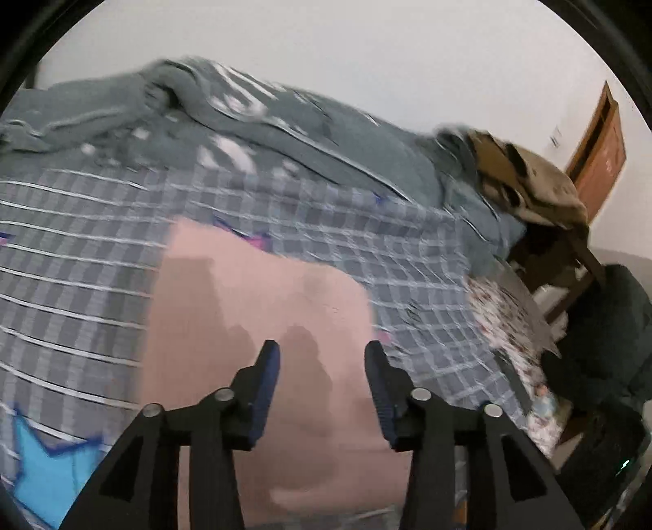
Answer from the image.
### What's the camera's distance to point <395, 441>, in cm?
6.5

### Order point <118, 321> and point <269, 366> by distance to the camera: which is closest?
point <269, 366>

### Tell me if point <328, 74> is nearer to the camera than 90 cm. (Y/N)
Y

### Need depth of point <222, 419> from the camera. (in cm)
6.6

